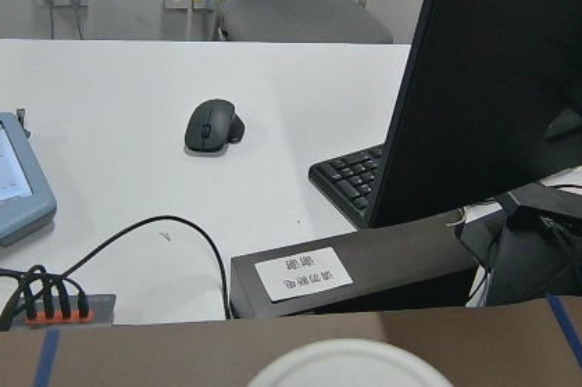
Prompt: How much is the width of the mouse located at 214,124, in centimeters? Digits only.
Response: 7.6

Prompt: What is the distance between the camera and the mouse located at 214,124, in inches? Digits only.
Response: 33.4

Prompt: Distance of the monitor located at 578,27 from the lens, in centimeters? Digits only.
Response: 49.8

